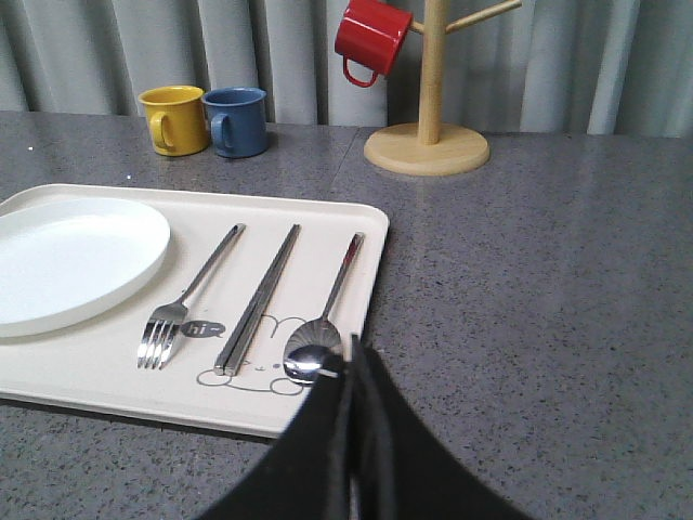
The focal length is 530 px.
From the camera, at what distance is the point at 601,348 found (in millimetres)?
346

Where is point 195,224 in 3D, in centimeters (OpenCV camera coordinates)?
(-13.8, -2.1, 49.8)

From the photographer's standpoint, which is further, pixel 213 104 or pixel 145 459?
pixel 213 104

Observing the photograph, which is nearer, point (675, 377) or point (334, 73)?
point (675, 377)

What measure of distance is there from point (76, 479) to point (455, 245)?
1.050 feet

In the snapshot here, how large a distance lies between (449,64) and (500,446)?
0.525 meters

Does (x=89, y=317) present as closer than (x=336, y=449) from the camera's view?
No

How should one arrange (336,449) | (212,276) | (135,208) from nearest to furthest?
(336,449)
(212,276)
(135,208)

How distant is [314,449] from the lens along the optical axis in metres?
0.077

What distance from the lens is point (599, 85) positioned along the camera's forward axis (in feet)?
2.149

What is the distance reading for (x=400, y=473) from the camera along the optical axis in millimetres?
70

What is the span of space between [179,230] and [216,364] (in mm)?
194

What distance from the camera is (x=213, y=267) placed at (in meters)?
0.438

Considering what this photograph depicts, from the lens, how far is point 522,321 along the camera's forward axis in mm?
371

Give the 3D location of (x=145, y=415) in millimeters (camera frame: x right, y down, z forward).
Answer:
(-112, 95, 305)

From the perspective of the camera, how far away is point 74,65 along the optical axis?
0.772 meters

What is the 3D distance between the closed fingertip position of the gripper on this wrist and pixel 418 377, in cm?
22.2

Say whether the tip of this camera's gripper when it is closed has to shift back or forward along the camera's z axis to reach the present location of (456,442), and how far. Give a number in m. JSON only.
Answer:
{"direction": "forward", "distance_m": 0.171}

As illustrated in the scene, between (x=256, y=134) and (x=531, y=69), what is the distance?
34.6 centimetres

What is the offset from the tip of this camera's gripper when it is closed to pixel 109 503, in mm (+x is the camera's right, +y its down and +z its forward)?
(-117, 93, 147)

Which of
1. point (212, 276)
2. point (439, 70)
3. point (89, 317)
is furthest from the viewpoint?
point (439, 70)

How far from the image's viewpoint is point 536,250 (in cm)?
44.8

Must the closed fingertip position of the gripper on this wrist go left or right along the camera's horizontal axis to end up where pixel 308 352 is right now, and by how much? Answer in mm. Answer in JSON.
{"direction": "left", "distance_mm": 25}

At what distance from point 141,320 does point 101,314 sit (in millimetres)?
32

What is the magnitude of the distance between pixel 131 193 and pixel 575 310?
1.398 feet

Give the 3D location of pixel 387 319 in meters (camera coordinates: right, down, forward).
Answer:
(0.031, 0.051, 0.378)

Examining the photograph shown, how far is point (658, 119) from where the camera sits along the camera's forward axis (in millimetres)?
676
